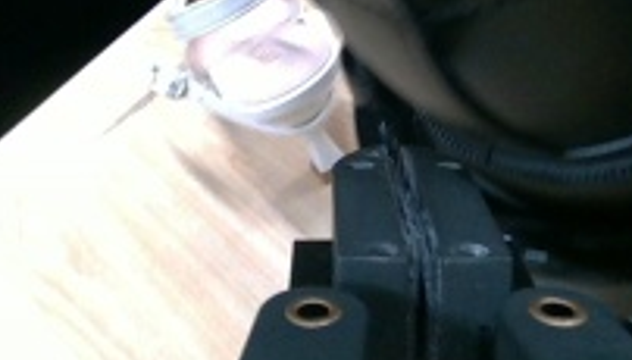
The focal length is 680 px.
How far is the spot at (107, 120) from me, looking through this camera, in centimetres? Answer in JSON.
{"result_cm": 41.3}
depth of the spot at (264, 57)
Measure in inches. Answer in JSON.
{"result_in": 11.0}
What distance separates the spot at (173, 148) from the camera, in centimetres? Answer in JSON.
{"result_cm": 37.5}
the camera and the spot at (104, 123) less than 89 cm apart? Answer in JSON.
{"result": true}
